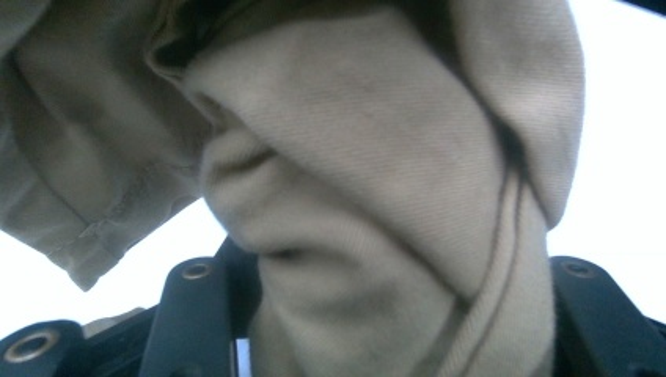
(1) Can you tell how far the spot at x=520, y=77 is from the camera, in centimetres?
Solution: I'd estimate 5.8cm.
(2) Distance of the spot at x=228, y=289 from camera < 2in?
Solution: no
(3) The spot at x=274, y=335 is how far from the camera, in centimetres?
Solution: The spot at x=274, y=335 sits about 6.9cm away.
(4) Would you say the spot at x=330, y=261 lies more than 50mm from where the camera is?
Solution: yes
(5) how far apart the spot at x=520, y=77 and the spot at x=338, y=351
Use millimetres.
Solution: Around 58mm.
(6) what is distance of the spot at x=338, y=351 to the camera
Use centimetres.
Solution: About 6.3cm from the camera.
